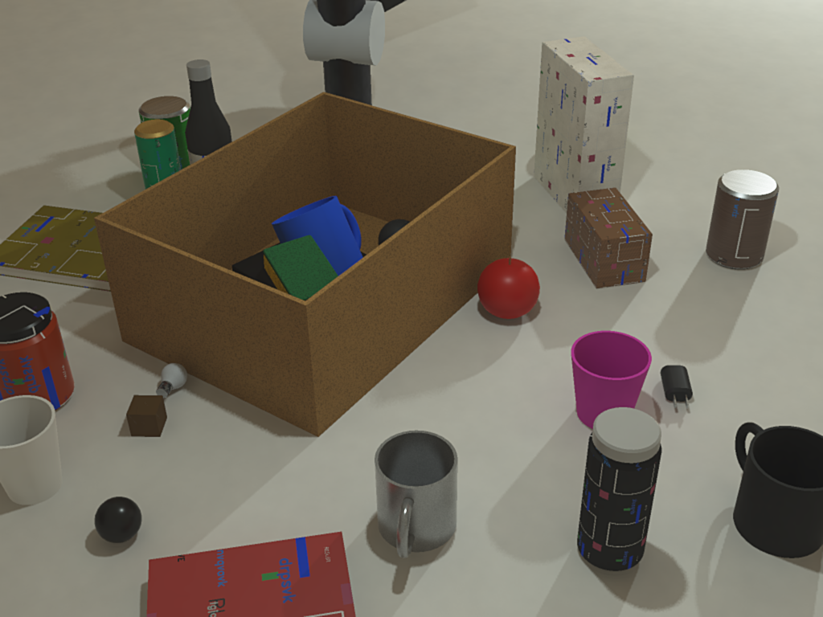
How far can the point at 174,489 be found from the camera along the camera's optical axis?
1.007m

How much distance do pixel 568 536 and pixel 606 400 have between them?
0.505 ft

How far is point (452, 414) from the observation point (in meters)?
1.091

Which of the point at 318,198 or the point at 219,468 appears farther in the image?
the point at 318,198

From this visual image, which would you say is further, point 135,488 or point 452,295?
point 452,295

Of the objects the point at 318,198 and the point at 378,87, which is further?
the point at 378,87

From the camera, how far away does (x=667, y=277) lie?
129.8cm

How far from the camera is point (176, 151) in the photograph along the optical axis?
1.394 metres

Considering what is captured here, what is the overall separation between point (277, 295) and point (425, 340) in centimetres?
26.5

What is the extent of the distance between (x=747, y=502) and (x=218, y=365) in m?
0.562

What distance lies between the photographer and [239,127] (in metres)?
1.678

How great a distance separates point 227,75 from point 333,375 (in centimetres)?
98.2

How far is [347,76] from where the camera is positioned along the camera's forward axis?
4.956 ft

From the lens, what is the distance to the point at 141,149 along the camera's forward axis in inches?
54.04

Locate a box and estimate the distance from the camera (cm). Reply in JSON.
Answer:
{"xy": [608, 238], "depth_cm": 124.1}

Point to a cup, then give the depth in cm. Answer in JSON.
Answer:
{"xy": [608, 362], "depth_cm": 108.9}

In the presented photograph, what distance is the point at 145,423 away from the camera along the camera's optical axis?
3.476 ft

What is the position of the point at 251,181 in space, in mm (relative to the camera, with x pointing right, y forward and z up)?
(-205, 1301, 164)

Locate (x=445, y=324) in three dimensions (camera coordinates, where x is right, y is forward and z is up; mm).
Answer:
(41, 1224, -19)
